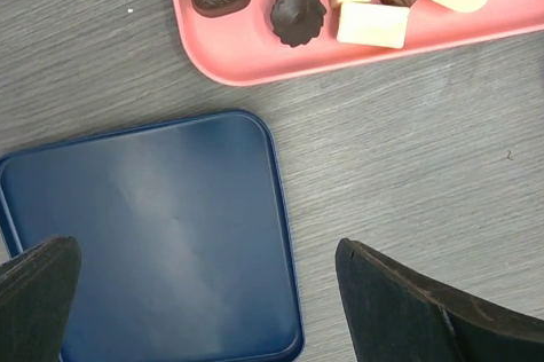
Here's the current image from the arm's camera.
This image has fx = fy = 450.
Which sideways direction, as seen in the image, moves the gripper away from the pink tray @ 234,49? left
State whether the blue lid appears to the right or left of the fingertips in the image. left
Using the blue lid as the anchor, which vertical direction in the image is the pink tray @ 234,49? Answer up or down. up
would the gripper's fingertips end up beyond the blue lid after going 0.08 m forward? no
